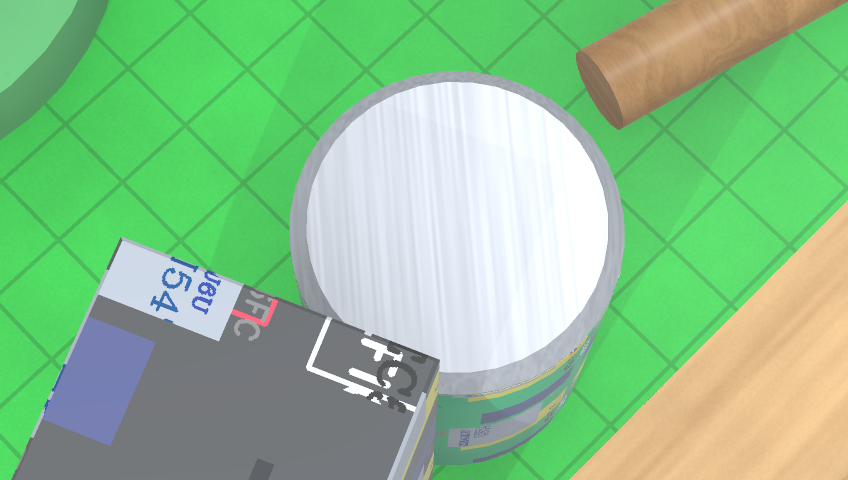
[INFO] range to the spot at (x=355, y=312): 415 mm
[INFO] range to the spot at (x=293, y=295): 529 mm
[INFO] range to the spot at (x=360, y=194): 422 mm
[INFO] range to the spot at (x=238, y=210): 535 mm
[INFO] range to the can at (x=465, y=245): 419 mm
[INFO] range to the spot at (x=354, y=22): 550 mm
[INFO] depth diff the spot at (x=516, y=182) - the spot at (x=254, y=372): 57 mm
